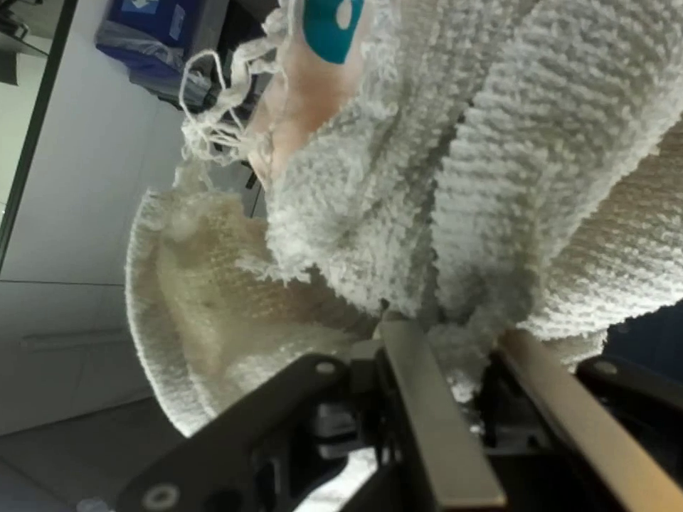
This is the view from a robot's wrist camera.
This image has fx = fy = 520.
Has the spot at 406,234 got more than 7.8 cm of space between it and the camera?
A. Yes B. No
A. Yes
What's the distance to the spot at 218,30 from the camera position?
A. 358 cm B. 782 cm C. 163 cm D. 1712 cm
A. 358 cm
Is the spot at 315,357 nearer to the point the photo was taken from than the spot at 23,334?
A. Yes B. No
A. Yes
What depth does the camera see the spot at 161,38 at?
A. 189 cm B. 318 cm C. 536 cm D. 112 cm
B. 318 cm
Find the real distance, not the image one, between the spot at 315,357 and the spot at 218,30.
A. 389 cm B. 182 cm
A. 389 cm
